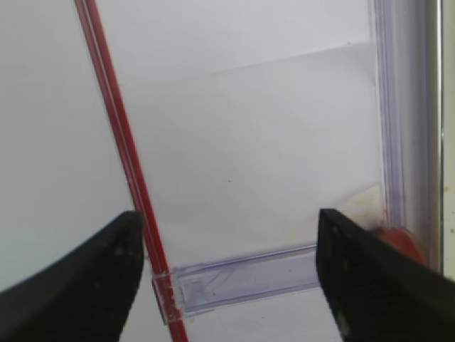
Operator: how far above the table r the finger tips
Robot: 0.104 meters.
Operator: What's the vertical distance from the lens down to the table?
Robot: 0.211 meters.
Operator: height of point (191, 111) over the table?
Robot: 0.000 meters.
